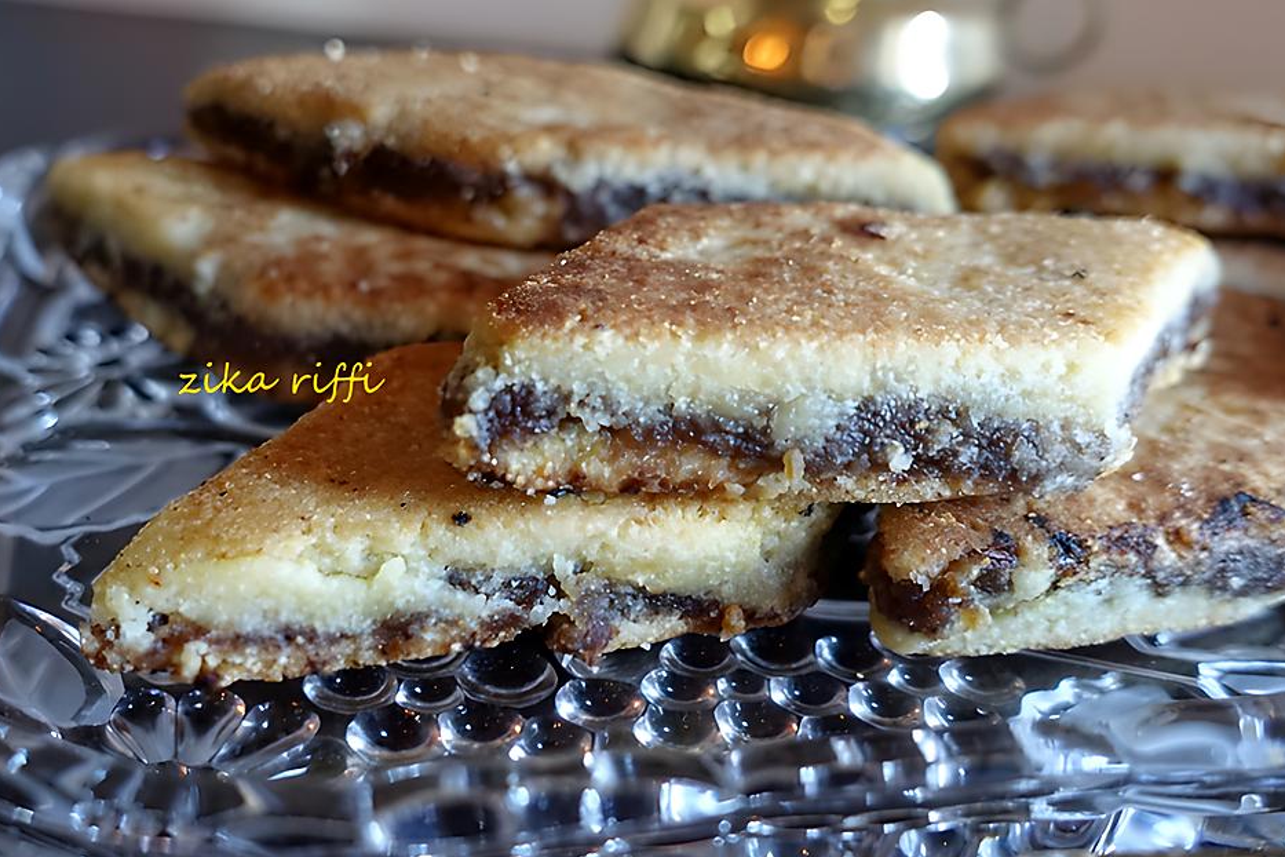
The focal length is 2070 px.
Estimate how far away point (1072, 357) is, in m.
0.19
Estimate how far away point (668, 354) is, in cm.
18.6
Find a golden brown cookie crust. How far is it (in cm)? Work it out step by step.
Position in the image: (829, 356)
Opposite edges: (452, 382), (1200, 323)
Size in pixels = √((1200 − 452)² + (382 − 323)²) = 750 px
Actual size ≈ 6.8 cm
Depth = focal length × actual size ÷ size in pixels = 2070 × 6.8 ÷ 750 = 18.8 cm
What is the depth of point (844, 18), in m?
0.34
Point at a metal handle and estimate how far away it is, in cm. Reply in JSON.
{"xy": [1062, 50], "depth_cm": 38.1}
